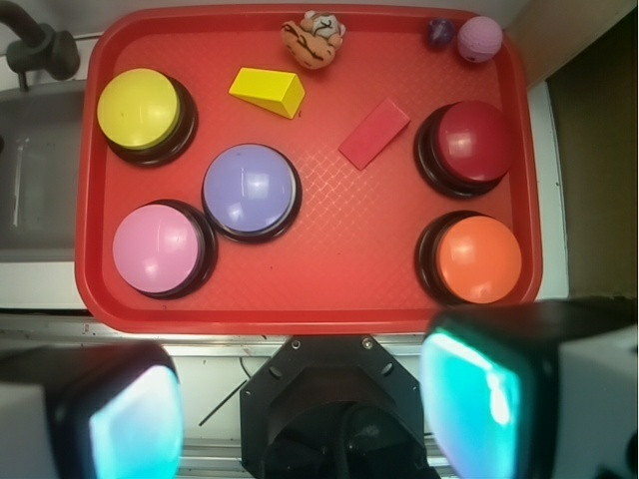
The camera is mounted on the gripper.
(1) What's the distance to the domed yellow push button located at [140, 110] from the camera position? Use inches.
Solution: Looks like 10.3 in.
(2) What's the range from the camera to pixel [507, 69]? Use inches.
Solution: 11.6 in, roughly.
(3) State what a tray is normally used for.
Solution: Carrying or holding items.
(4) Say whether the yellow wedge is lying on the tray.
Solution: Yes, it is.
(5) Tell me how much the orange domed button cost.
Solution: Can't tell from the photo.
